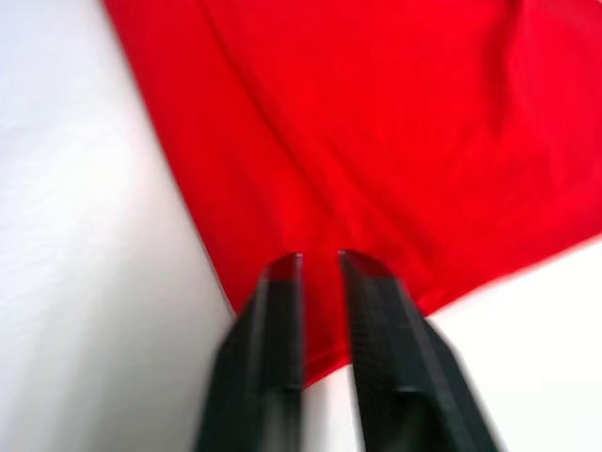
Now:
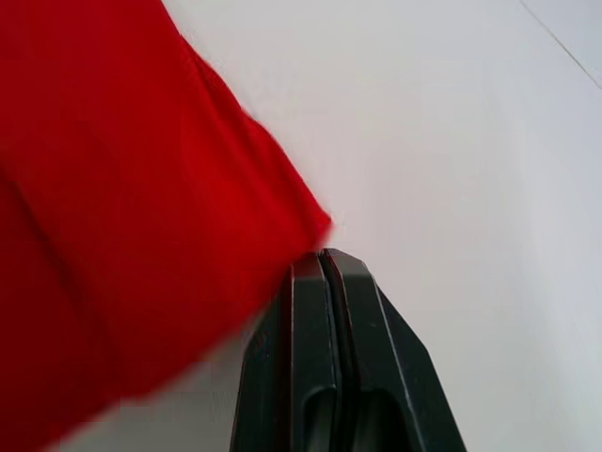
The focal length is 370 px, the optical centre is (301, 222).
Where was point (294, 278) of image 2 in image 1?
on the gripper
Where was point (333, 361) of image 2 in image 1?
on the gripper
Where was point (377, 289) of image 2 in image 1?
on the gripper
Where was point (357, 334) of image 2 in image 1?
on the gripper
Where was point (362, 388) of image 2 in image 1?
on the gripper
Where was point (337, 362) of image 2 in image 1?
on the gripper
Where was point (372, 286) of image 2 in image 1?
on the gripper
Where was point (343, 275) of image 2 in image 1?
on the gripper
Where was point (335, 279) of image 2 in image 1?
on the gripper
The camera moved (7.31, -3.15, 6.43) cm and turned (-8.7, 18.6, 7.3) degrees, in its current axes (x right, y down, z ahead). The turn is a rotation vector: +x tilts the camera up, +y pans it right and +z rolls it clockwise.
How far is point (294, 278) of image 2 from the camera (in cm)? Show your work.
Same point in image 1: it moves with the camera, so can't triangulate
Estimated depth ≈ 7.3 cm
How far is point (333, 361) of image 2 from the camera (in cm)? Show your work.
Same point in image 1: it moves with the camera, so can't triangulate
Estimated depth ≈ 6.0 cm
